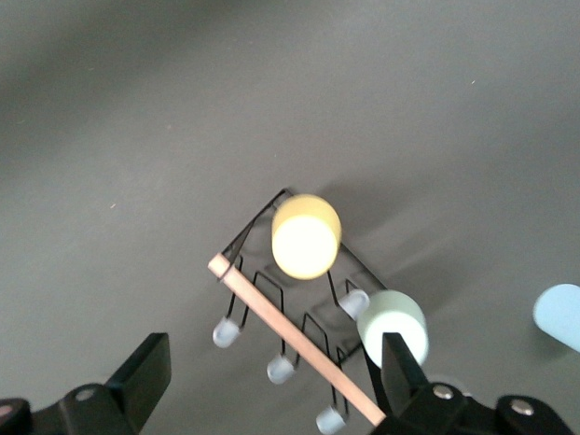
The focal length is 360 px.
Question: Which is at less depth: the point at column 293, row 333 or the point at column 246, row 201?
Options: the point at column 246, row 201 | the point at column 293, row 333
Answer: the point at column 293, row 333

Question: What's the 3D distance the light blue cup at column 561, row 316 to the point at column 293, row 333?
Options: 77.4 centimetres | 17.1 centimetres | 36.4 centimetres
Answer: 36.4 centimetres

Question: Can you measure the point at column 459, row 271 to the point at column 360, row 217?
Options: 27.2 centimetres | 15.6 centimetres
Answer: 15.6 centimetres

Question: What's the length of the vector from the point at column 246, row 201 to the point at column 398, row 324?
Options: 23.9 centimetres | 38.5 centimetres | 14.8 centimetres
Answer: 23.9 centimetres

Question: The point at column 459, row 271 is further than the point at column 398, row 324 by how much?
Options: 5.7 centimetres | 9.1 centimetres | 14.7 centimetres
Answer: 14.7 centimetres

Question: For this image, determine the depth of the light blue cup at column 561, row 316.
Options: 44.5 centimetres | 24.2 centimetres | 81.9 centimetres
Answer: 44.5 centimetres

Question: How far is the point at column 165, row 169 from me, looking through this camera?
Options: 99.9 centimetres | 46.2 centimetres | 216.0 centimetres | 466.9 centimetres
Answer: 46.2 centimetres

Question: i need the depth for the point at column 360, row 217
Options: 241.2 centimetres | 47.1 centimetres | 139.9 centimetres | 81.2 centimetres
Answer: 47.1 centimetres

